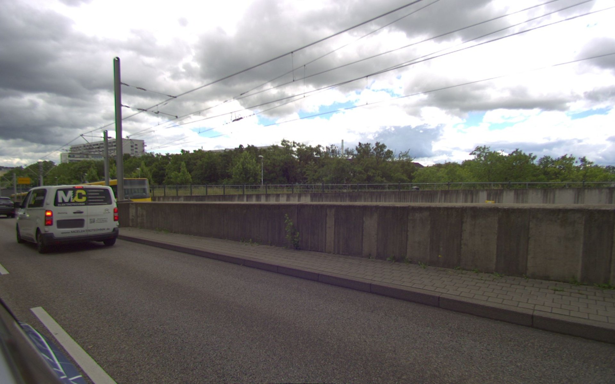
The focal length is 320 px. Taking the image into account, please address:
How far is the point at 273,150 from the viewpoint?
62.9 metres

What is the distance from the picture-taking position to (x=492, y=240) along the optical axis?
4875 millimetres

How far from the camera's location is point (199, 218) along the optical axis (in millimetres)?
10049

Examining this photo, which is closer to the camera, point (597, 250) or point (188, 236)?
point (597, 250)

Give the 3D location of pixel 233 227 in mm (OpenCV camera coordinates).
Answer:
(-1940, 986, 8948)

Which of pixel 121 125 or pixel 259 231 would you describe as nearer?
pixel 259 231

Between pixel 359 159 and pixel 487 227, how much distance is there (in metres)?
61.3

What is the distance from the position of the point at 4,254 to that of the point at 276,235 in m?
7.47

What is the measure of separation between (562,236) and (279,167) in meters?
65.8

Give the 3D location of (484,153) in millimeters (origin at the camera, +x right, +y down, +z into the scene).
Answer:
(20339, -4039, 35763)

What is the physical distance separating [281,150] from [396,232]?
6076cm

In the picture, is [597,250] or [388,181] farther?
[388,181]

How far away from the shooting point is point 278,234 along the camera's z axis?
7.79 m

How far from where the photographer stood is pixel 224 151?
7554 cm

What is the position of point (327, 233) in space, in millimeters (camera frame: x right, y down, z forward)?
(526, 879, 6816)

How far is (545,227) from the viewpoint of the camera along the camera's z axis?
14.7 ft

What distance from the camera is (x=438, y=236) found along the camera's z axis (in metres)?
5.39

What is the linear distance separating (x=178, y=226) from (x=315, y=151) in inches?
2086

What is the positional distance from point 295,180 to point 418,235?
67819 millimetres

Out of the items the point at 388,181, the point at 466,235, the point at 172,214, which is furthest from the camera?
the point at 388,181

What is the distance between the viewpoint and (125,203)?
28.8 feet

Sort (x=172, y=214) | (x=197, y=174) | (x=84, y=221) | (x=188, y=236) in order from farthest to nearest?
(x=197, y=174)
(x=172, y=214)
(x=188, y=236)
(x=84, y=221)

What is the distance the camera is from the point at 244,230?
8.60 m
